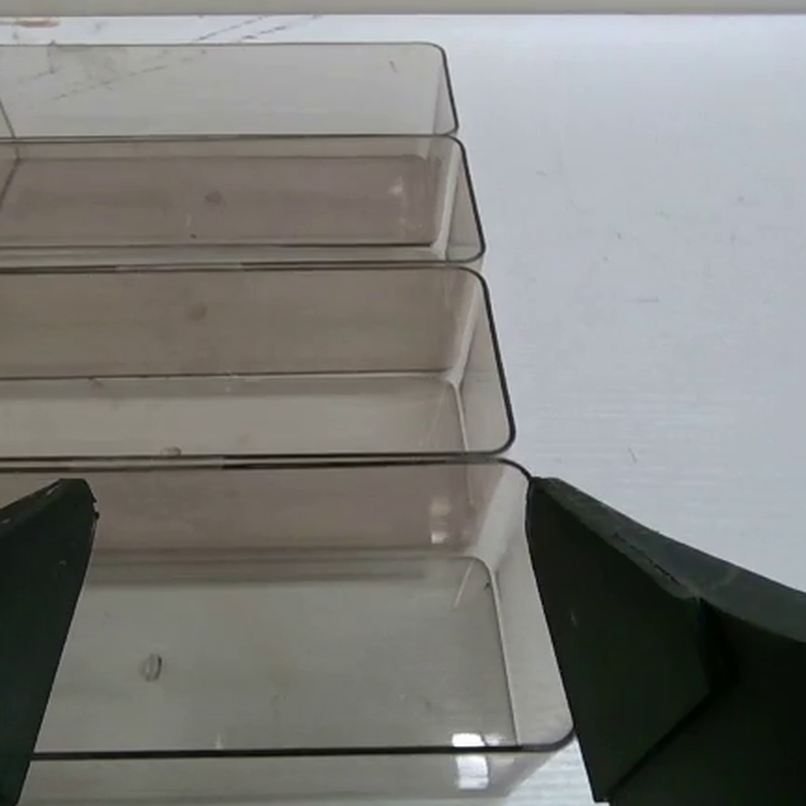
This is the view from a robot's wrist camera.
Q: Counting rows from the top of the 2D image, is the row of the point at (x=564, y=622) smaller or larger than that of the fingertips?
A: Larger.
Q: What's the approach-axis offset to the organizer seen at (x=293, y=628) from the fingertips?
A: About 1.4 cm.
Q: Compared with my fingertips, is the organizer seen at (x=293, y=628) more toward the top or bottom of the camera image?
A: Bottom.
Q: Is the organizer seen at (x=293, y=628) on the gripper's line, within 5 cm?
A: no
